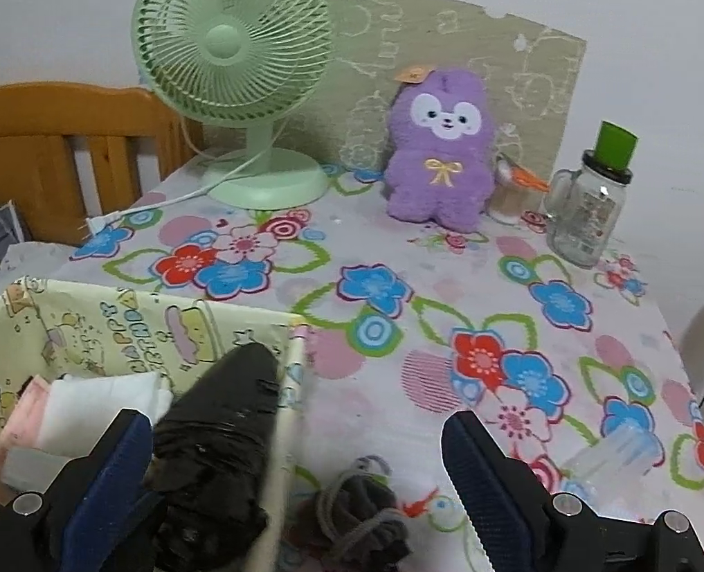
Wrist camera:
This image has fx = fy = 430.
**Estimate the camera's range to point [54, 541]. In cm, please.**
5.2 cm

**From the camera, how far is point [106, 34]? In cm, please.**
54.1 cm

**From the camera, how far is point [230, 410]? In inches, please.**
6.1 in

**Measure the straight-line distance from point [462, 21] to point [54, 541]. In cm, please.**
63.4 cm

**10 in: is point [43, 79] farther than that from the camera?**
yes

